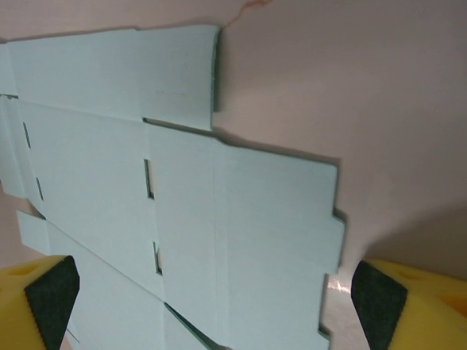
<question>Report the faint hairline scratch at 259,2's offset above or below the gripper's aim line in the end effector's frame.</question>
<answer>up by 72 mm</answer>
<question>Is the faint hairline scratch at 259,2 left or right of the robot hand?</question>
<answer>right</answer>
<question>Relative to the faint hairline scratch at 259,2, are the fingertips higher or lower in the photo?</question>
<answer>lower</answer>
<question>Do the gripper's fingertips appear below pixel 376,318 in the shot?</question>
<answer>no</answer>
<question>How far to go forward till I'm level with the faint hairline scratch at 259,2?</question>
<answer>approx. 32 mm</answer>
